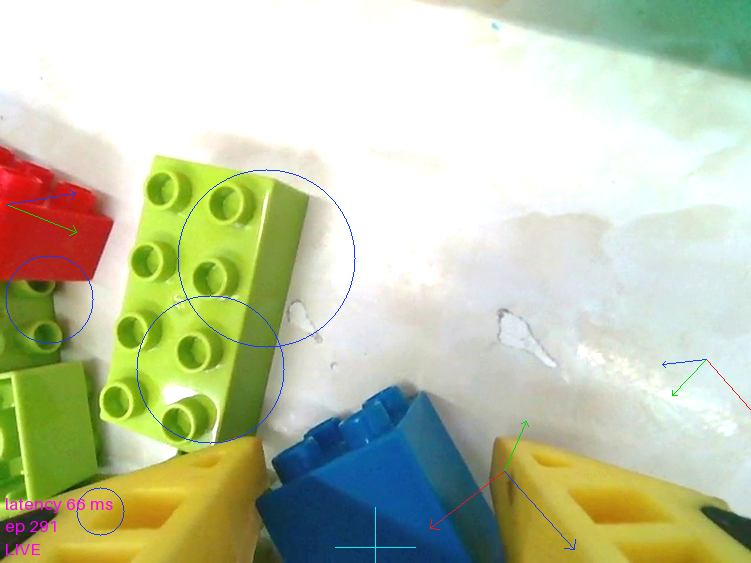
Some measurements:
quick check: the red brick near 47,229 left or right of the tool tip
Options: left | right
left
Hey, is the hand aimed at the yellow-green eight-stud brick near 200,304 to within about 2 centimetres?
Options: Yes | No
No
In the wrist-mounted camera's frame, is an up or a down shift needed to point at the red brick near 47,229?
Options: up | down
up
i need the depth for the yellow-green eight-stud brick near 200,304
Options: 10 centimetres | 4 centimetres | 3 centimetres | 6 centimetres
10 centimetres
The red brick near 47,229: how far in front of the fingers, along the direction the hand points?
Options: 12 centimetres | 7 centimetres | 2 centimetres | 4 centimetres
4 centimetres
